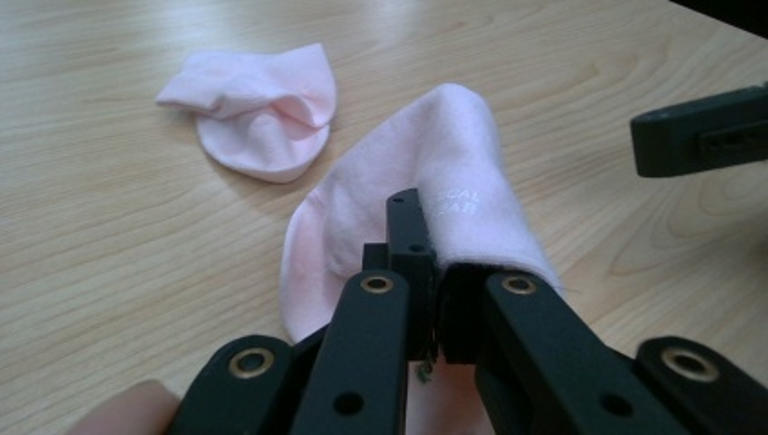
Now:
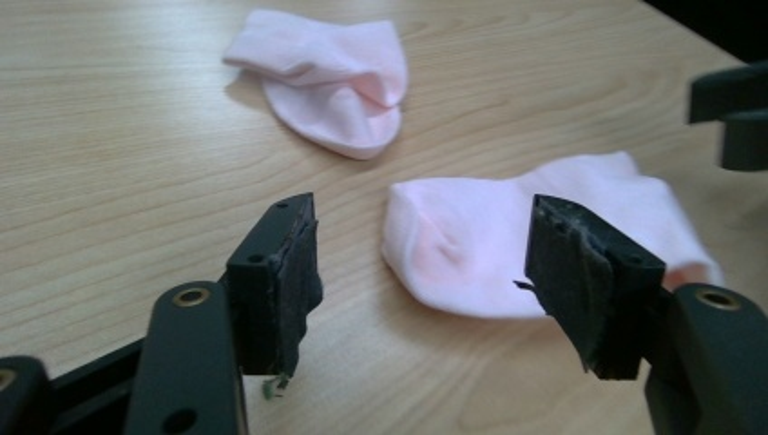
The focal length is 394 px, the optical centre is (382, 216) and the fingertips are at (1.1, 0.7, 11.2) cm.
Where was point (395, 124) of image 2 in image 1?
[321, 143]
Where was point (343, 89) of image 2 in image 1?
[261, 116]
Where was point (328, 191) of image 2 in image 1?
[245, 217]
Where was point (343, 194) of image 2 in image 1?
[259, 219]
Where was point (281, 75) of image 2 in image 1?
[207, 110]
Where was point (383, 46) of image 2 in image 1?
[312, 68]
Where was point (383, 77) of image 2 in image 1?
[306, 99]
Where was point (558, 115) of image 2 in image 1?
[511, 113]
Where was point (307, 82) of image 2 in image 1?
[227, 114]
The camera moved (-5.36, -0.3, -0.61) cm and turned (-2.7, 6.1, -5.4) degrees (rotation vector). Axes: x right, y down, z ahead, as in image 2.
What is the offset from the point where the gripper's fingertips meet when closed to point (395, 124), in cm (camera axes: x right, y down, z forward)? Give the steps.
Match in image 1: (321, 143)
Lens distortion: small
Corrected for the turn = (321, 143) rotated by (2.7, -6.1, 5.4) degrees = (285, 114)
Disparity in x = 285 - 395 = -110 px
Pixels from centre = 285 - 382 = -97 px
Depth = (focal length * move right - pixels from centre * move ahead) / disparity = (394 * (-5.36) - (-97) * (-0.61)) / (-110) = (-2111.84 - 59.17) / (-110) = -2171.01 / (-110) = 19.7 cm
Right of the camera = (x - centre x) * depth / focal length = (395 - 382) * 19.7 / 394 = 0.6 cm
Down from the camera = (y - centre y) * depth / focal length = (124 - 216) * 19.7 / 394 = -4.6 cm
Offset = (right, down, depth) - fingertips = (0.6, -4.6, 19.7) - (1.1, 0.7, 11.2) = (-0.5, -5.3, 8.5) cm
If I closed now, would that point be between the fingertips? no
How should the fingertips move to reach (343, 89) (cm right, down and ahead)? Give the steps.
Match in image 1: (261, 116)
Lens distortion: small
Corrected for the turn = (261, 116) rotated by (2.7, -6.1, 5.4) degrees = (223, 78)
Disparity in x = 223 - 343 = -120 px
Pixels from centre = 223 - 382 = -159 px
Depth = (focal length * move right - pixels from centre * move ahead) / disparity = (394 * (-5.36) - (-159) * (-0.61)) / (-120) = (-2111.84 - 96.99) / (-120) = -2208.83 / (-120) = 18.4 cm
Right of the camera = (x - centre x) * depth / focal length = (343 - 382) * 18.4 / 394 = -1.8 cm
Down from the camera = (y - centre y) * depth / focal length = (89 - 216) * 18.4 / 394 = -5.9 cm
Offset = (right, down, depth) - fingertips = (-1.8, -5.9, 18.4) - (1.1, 0.7, 11.2) = (-2.9, -6.6, 7.2) cm
If I closed now, would that point be between the fingertips? no
